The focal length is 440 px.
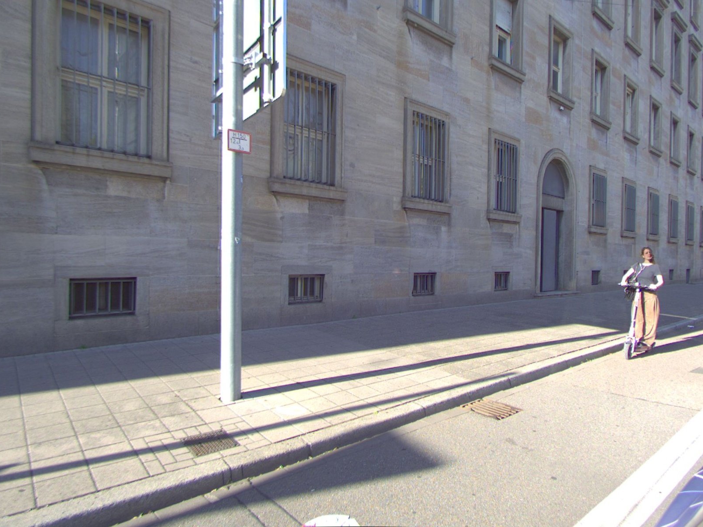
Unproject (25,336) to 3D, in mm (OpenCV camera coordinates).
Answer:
(-4066, 874, 5518)

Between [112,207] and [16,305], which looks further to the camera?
[112,207]

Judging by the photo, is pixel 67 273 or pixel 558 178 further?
pixel 558 178

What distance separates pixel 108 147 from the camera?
611 cm

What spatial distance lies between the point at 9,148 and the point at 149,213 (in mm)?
1731

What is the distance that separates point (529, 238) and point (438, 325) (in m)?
6.51

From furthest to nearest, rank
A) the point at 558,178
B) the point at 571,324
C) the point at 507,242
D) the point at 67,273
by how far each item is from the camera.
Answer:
1. the point at 558,178
2. the point at 507,242
3. the point at 571,324
4. the point at 67,273

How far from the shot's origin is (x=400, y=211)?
9.71 metres

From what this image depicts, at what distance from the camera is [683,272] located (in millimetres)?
23880

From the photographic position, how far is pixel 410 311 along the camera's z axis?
980 cm

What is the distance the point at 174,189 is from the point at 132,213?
697mm

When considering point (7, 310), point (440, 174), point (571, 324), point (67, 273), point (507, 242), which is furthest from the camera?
point (507, 242)

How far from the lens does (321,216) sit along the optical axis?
27.4 feet

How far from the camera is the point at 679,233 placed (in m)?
23.1

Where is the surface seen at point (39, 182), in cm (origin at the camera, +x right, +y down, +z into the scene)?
(-394, -98, 557)

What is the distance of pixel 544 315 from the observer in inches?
397

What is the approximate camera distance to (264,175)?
24.9 ft

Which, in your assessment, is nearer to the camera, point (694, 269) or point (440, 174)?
point (440, 174)

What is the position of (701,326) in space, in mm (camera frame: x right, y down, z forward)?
(8081, 1398, 9970)

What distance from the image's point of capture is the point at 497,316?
955cm

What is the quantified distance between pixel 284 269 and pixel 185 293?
176cm

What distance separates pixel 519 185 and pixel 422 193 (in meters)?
4.19

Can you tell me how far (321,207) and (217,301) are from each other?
262 cm
